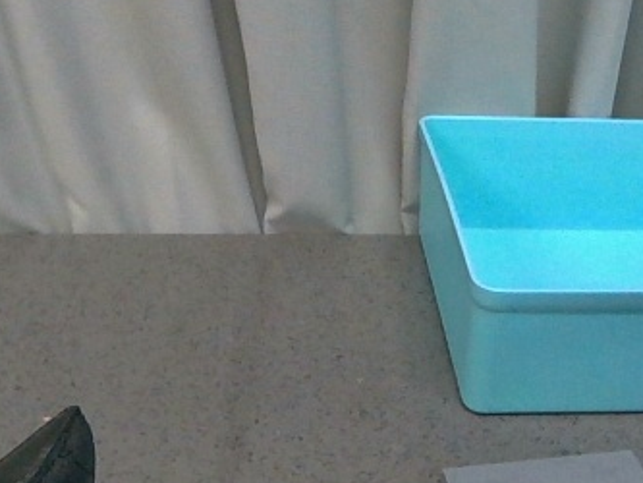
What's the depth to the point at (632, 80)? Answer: Around 635 mm.
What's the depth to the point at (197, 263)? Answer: Around 623 mm.
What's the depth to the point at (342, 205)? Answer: Around 650 mm.
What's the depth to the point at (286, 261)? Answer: Around 628 mm.
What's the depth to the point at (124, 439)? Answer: Around 452 mm.
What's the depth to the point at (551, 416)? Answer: Around 476 mm.
